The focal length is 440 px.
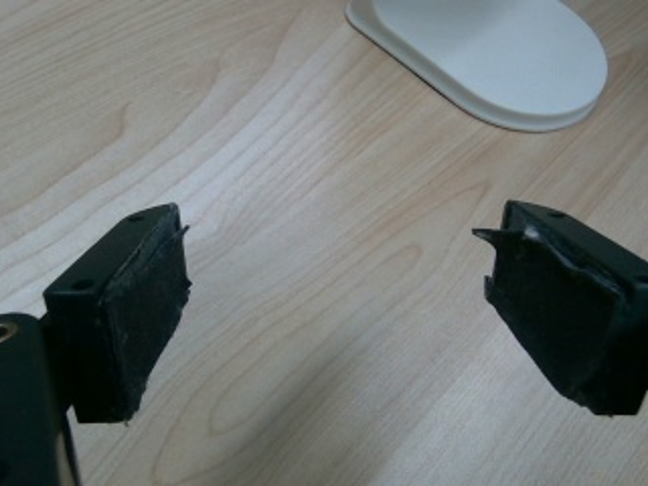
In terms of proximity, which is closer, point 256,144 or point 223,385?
point 223,385

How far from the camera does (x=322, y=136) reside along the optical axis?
19.9 cm

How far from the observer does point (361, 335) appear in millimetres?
162

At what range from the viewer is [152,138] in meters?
0.186

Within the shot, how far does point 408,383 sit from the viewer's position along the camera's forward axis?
15.6 cm

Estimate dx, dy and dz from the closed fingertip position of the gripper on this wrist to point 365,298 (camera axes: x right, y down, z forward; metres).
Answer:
(0.014, 0.026, 0.060)

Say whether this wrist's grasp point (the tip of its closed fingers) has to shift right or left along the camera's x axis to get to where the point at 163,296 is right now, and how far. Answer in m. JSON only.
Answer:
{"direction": "left", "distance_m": 0.036}

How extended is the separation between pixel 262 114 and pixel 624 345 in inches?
6.53

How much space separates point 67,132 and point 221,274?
9.2 cm

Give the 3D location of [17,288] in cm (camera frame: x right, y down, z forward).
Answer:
(-10.8, 1.6, 15.1)

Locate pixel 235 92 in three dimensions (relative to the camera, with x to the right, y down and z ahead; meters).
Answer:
(-0.041, -0.070, 0.203)

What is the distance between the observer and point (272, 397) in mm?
148

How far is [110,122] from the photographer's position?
0.609 feet

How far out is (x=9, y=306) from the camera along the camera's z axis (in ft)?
0.484

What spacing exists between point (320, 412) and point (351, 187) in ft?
0.300

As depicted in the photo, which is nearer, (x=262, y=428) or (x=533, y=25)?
(x=262, y=428)

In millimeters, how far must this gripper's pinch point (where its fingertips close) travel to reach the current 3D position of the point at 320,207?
76

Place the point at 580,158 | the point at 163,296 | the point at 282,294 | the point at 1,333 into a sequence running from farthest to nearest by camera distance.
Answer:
the point at 580,158
the point at 282,294
the point at 163,296
the point at 1,333

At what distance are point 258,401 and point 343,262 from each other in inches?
2.39

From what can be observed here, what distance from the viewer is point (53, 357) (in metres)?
0.068

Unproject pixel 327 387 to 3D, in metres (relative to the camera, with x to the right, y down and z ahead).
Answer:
(0.001, 0.050, 0.152)

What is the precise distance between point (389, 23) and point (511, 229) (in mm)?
161

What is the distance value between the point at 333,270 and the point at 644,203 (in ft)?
0.506

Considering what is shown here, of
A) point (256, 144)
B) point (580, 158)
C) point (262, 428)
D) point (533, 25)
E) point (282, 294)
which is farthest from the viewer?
point (533, 25)

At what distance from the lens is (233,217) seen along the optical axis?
175 millimetres

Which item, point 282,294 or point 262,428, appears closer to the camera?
point 262,428

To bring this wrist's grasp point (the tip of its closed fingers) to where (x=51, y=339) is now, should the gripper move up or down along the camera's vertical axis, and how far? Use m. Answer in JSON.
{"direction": "down", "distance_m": 0.020}
